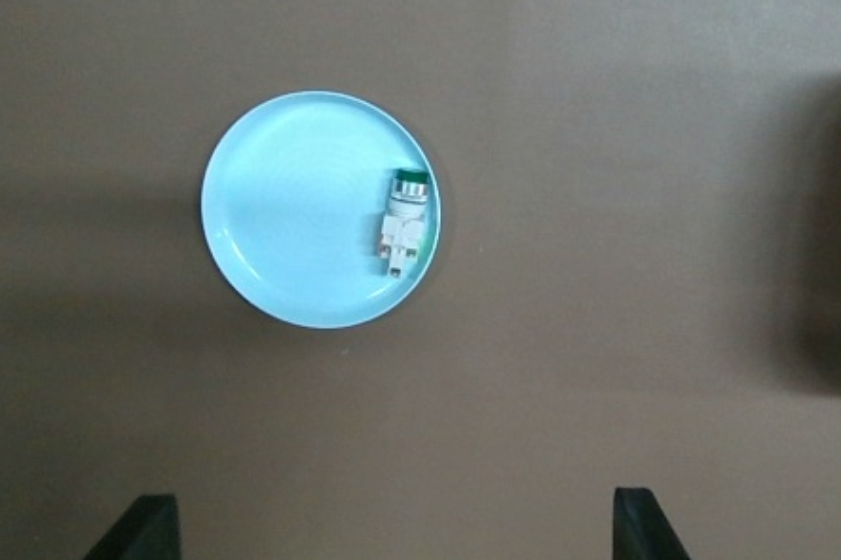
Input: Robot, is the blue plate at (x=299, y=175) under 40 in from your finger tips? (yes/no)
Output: Yes.
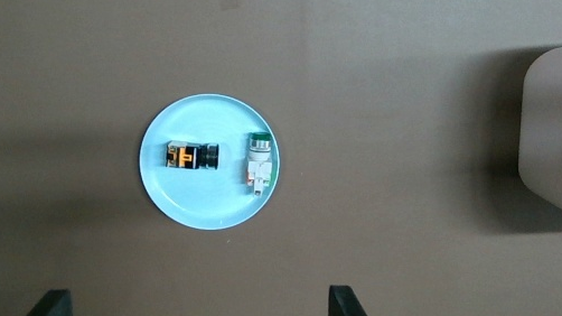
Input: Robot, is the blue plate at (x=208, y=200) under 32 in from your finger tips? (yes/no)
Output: Yes.
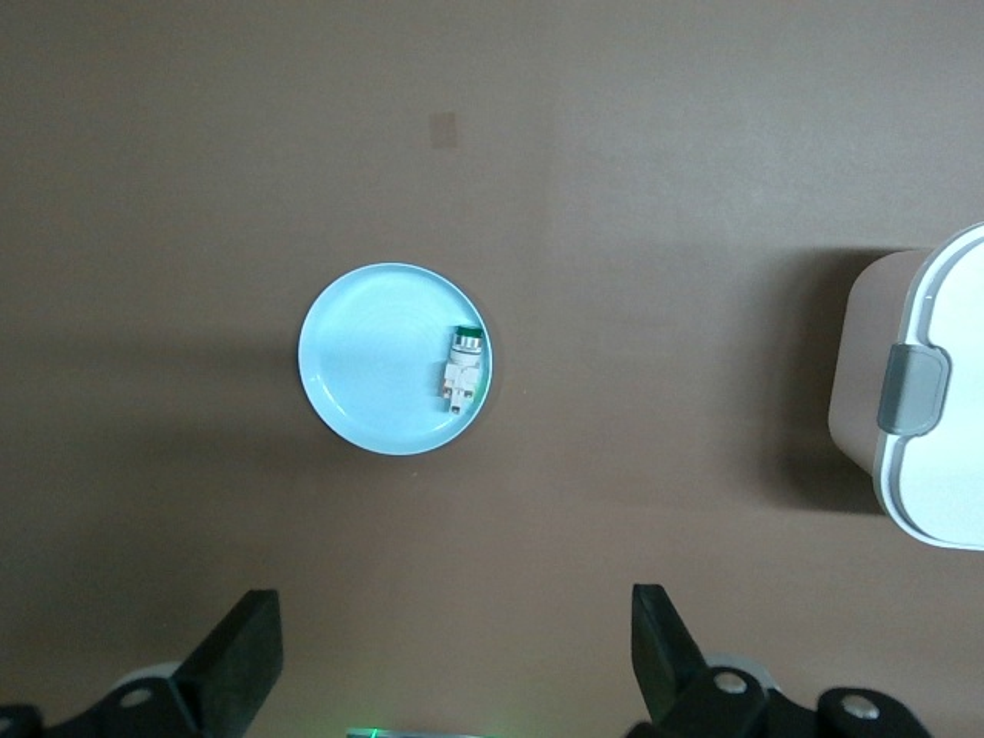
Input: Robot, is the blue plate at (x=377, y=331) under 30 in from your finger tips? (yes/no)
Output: Yes.
